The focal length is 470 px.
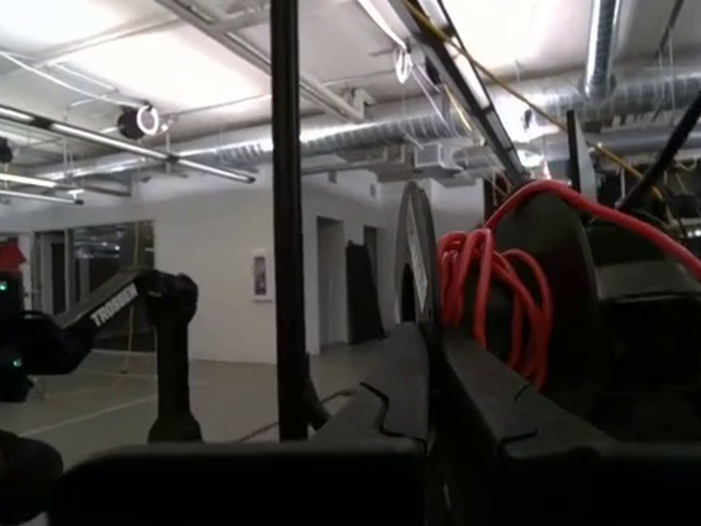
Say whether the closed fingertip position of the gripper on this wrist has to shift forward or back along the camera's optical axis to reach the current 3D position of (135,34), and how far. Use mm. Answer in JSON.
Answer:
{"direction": "forward", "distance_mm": 3379}

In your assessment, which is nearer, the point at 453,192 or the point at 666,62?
the point at 666,62

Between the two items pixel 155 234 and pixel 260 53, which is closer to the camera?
pixel 260 53

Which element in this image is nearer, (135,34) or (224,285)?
(135,34)

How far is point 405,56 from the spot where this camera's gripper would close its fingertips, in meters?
3.927

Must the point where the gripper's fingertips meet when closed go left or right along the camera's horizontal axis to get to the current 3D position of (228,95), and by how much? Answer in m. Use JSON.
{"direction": "left", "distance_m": 1.140}

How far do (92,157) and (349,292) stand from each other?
3.271 metres

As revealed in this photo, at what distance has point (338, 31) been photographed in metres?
3.536

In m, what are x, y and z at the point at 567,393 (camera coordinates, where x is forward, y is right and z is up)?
(0.124, 0.059, -0.035)

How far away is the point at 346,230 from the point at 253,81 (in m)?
2.255

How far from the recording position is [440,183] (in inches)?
223.71

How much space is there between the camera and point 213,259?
5.743 m

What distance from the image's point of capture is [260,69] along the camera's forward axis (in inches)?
154.98

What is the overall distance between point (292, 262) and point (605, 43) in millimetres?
3463

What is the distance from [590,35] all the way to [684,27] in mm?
893

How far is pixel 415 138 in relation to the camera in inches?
191.35

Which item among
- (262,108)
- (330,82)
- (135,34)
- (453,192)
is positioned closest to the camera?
(135,34)

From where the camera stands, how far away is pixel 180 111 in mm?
4739

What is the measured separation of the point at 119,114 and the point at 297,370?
4704 mm

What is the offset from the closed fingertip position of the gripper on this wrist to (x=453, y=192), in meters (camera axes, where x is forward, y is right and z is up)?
(5.548, 1.227, 0.871)

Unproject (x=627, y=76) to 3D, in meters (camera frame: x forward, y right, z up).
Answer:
(3.707, 2.264, 1.525)

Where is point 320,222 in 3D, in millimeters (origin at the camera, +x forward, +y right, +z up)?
(6029, -365, 504)

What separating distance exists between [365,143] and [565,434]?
5.109m

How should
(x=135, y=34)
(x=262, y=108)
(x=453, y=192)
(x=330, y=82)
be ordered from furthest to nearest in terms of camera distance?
(x=453, y=192), (x=262, y=108), (x=330, y=82), (x=135, y=34)

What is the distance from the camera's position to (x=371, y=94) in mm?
4480

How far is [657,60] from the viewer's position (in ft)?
12.181

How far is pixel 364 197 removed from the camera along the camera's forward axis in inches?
237.36
